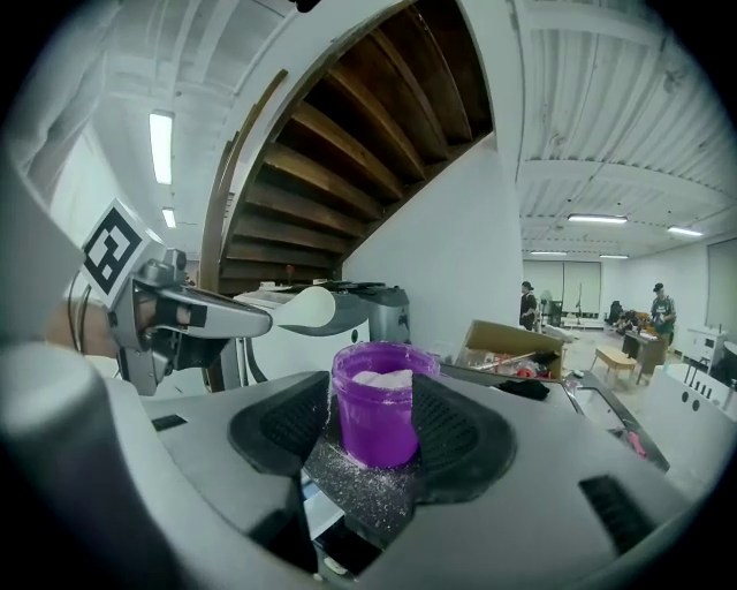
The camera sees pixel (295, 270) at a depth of one hundred seventy-eight centimetres.
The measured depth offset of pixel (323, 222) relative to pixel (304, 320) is one hundred nineteen centimetres.
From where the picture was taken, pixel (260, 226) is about one hundred sixteen centimetres away.
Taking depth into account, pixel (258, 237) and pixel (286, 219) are twenty-six centimetres apart.
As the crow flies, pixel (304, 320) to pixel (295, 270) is one hundred seventy-six centimetres.
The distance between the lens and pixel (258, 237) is one hundred twenty centimetres.
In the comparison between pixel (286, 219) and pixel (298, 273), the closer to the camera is pixel (286, 219).
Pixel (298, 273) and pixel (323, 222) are seventy centimetres apart.
